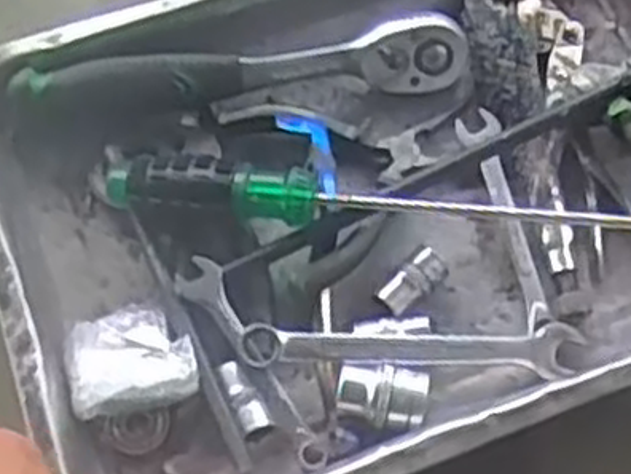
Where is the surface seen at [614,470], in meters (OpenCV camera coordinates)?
(0.145, 0.113, 0.536)

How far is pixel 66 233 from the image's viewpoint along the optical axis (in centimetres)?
61.3

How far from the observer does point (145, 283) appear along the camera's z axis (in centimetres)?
60.1

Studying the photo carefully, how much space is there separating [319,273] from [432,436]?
0.103m

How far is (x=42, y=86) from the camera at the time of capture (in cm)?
60.6

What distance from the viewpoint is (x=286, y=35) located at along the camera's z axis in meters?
0.643

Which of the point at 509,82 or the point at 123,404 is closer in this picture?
the point at 123,404

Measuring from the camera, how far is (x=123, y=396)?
0.541m

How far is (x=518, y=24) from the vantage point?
0.636 meters

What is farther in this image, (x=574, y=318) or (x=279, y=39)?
(x=279, y=39)

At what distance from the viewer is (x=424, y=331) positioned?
1.841 ft

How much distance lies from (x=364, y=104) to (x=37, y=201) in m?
0.192

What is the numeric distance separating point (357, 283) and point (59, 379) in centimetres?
16.0

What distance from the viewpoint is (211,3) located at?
0.618 m

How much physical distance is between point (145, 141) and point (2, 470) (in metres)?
0.332

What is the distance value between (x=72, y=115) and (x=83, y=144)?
0.017 metres

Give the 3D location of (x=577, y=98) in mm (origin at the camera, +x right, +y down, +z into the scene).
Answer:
(138, -73, 582)

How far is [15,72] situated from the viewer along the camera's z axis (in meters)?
0.605

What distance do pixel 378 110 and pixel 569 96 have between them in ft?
0.373

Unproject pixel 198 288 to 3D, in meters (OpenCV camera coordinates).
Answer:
(-0.059, 0.026, 0.563)
